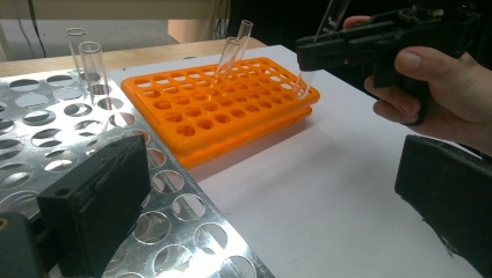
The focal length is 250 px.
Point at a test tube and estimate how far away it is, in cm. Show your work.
Pixel: (89, 48)
Opposite edges: (86, 78), (106, 74)
Size in the image = sqrt((106 - 86)**2 + (78 - 74)**2) = 20 px
True size ~ 1.6 cm
Distance = focal length * true size / size in the image = 250 * 1.6 / 20 = 20.0 cm
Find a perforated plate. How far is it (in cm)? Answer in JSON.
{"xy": [58, 123], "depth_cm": 17.4}
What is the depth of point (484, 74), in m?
0.195
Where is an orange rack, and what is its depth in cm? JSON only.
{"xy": [209, 112], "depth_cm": 26.9}
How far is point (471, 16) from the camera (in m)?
0.193
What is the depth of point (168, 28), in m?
2.200
